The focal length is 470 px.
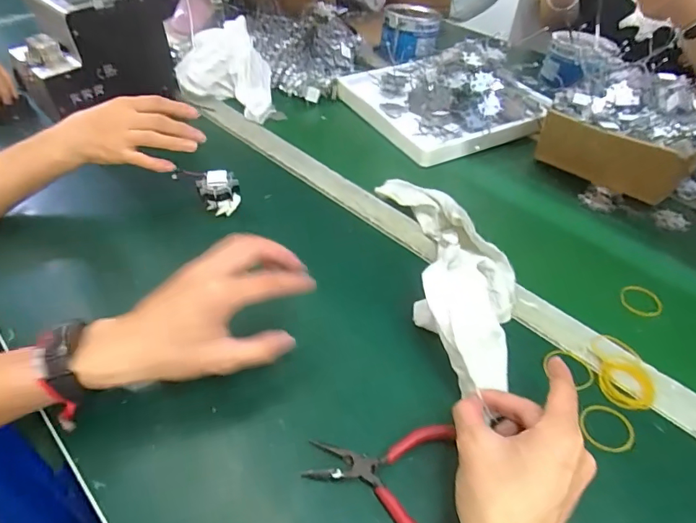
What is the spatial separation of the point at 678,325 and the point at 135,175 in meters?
0.612

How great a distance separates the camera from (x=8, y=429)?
717 millimetres

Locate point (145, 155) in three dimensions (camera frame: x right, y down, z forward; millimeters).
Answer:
(-214, -112, 498)

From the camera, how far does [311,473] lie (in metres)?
0.339

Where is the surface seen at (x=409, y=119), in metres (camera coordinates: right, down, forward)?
(0.092, -0.213, 0.702)

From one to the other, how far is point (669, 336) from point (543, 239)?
171 mm

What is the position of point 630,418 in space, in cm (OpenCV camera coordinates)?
(22.4, 12.5, 37.4)

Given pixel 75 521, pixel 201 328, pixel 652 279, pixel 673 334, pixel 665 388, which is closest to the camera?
pixel 201 328

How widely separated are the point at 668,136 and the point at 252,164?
536mm

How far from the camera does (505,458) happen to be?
0.941 feet

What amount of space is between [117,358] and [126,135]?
26.3 centimetres

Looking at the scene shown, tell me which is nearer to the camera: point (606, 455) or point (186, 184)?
point (606, 455)

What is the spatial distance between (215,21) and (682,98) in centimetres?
70.2

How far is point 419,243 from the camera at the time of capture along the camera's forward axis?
0.519m

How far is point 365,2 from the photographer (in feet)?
3.523

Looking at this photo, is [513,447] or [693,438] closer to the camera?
[513,447]

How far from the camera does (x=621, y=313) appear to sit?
1.601 feet

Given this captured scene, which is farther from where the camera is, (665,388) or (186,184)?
(186,184)

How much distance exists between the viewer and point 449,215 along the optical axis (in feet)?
1.578

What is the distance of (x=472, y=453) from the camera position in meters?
0.298

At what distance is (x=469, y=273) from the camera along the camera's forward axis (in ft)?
1.325

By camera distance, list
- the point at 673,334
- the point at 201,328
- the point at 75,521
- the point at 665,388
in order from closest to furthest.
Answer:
1. the point at 201,328
2. the point at 665,388
3. the point at 673,334
4. the point at 75,521

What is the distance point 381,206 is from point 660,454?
0.355 meters
